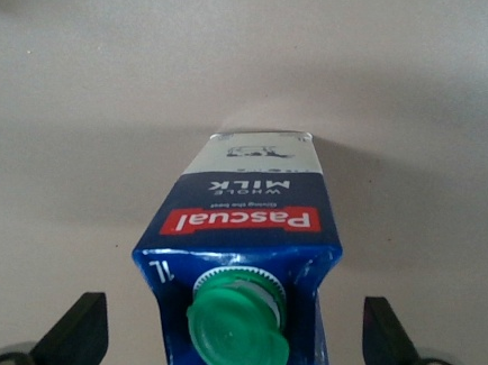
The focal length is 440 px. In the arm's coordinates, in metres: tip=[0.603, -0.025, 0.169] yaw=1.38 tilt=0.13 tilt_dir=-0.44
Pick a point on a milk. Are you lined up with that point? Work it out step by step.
Milk: pixel (243, 230)
Spot straight below the gripper: (235, 319)
Error right in the picture ≈ 0.004 m
Error up in the picture ≈ 0.036 m
Picture right, in the arm's axes = (cos(yaw), sin(yaw)) = (cos(1.38), sin(1.38)) = (0.190, 0.982)
Picture up, in the arm's axes = (-sin(yaw), cos(yaw)) = (-0.982, 0.190)
Move = error right × picture right + error up × picture up = 0.004 × (0.190, 0.982) + 0.036 × (-0.982, 0.190) = (-0.035, 0.011) m
New position = tip + move = (0.603, -0.025) + (-0.035, 0.011) = (0.568, -0.014) m
Distance to move = √((-0.035)² + 0.011²) = 0.037 m
Lined up (within 0.02 m)? 0.037 ≥ 0.02, so no
